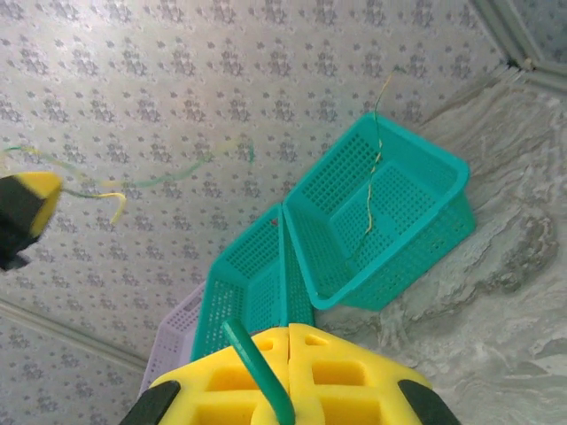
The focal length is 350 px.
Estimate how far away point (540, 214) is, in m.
0.410
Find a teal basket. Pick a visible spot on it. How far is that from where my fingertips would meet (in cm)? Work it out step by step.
Where the fingertips would meet: pixel (288, 343), depth ≈ 9.3 cm
Teal basket: pixel (408, 230), depth ≈ 41.1 cm
Forward = object depth − fingertip depth = 41.1 − 9.3 = 31.8 cm
Right of the fingertips ≈ 14.7 cm
Down from the fingertips ≈ -1.4 cm
Total distance = √(forward² + right² + down²) = √(31.8² + 14.7² + (-1.4)²) = 35.1 cm
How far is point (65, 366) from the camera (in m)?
0.893
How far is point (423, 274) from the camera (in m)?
0.489
